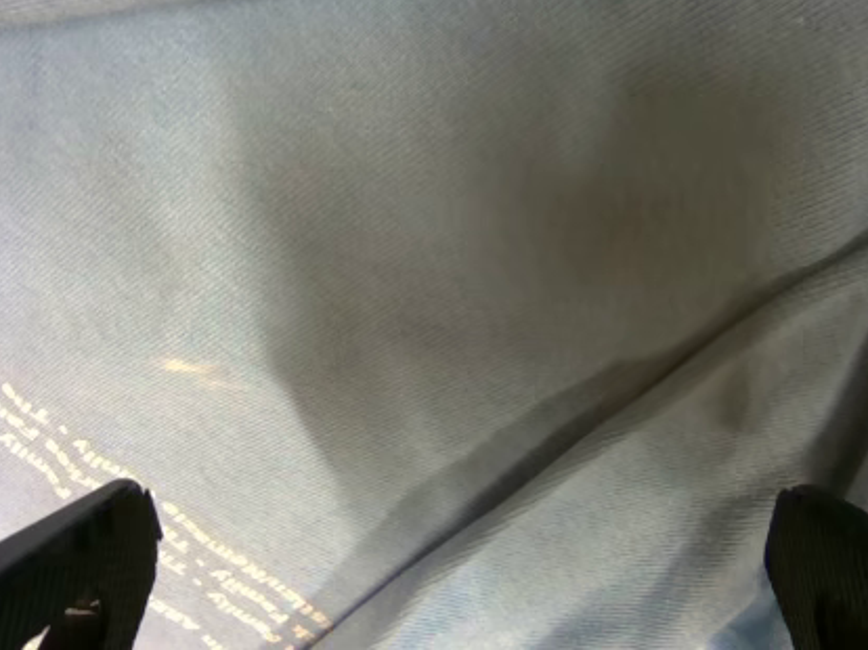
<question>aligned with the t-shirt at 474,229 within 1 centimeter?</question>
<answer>Nope</answer>
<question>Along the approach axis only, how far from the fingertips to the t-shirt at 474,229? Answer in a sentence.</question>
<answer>Counting only the direction the gripper points, the t-shirt at 474,229 is ahead of the jaw tips by 0.028 meters.</answer>
